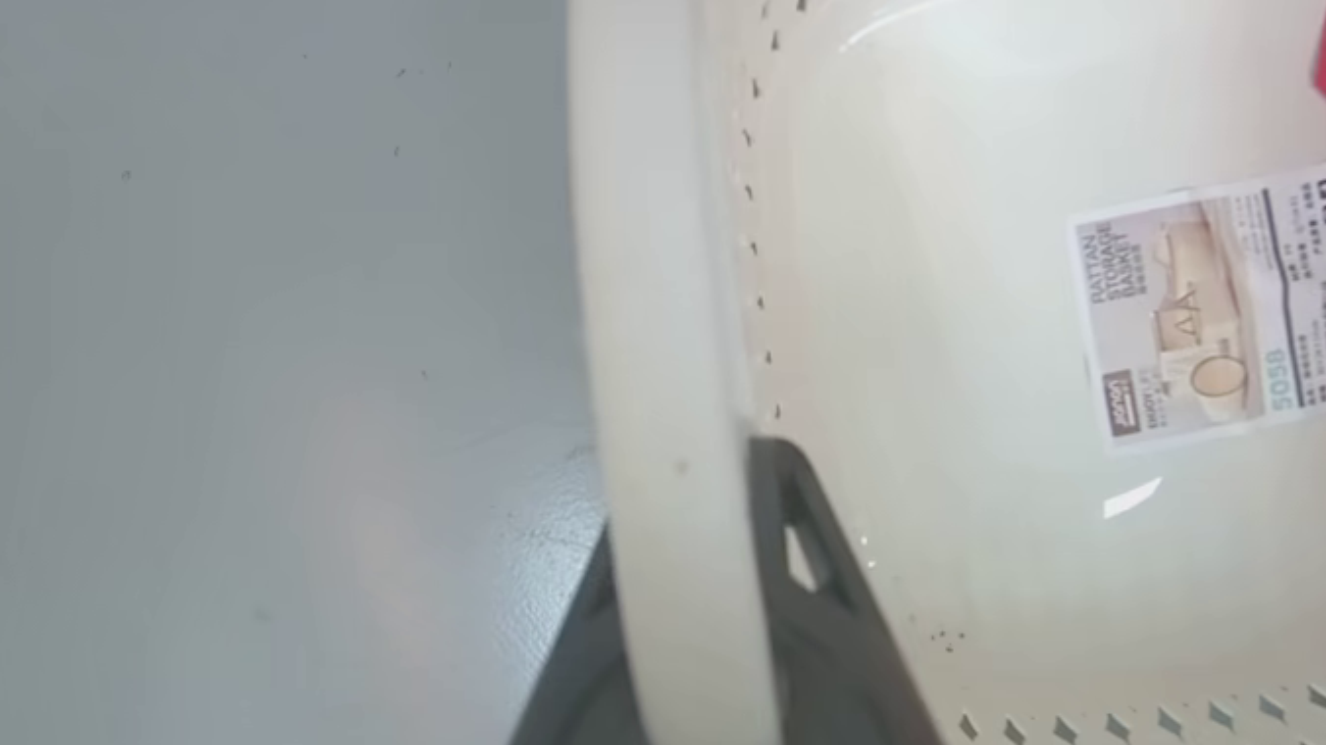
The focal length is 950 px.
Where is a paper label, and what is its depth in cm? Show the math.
Position in the image: (1224, 271)
Edge pixels: (1236, 184), (1282, 418)
Apparent size = sqrt((1282 - 1236)**2 + (418 - 184)**2) = 238 px
Physical size ~ 5.7 cm
Distance from the camera = focal length * physical size / apparent size = 950 * 5.7 / 238 = 22.8 cm
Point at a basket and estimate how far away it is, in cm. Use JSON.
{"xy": [954, 2], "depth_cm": 20.8}
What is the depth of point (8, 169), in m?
0.196
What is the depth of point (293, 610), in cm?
20.7
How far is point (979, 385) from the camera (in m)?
0.217
